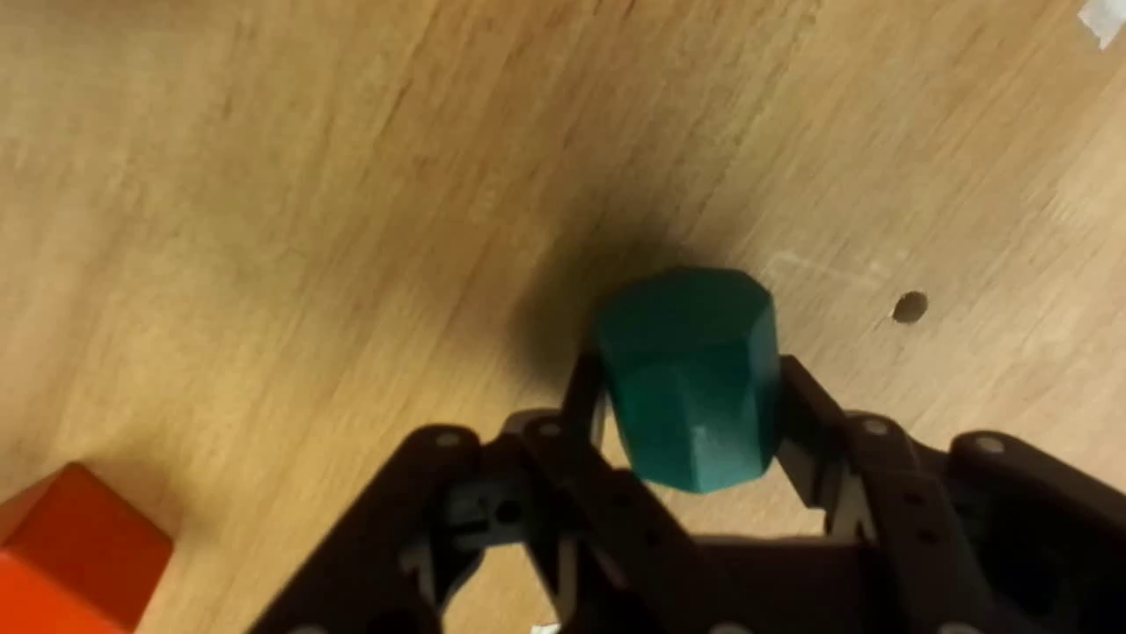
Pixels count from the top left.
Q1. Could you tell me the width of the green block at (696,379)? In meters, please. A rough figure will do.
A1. 0.04 meters.

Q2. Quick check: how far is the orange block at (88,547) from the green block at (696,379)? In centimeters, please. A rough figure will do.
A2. 14 centimeters.

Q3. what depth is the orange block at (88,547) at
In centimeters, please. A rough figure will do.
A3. 14 centimeters.

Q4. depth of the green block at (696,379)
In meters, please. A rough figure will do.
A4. 0.13 meters.

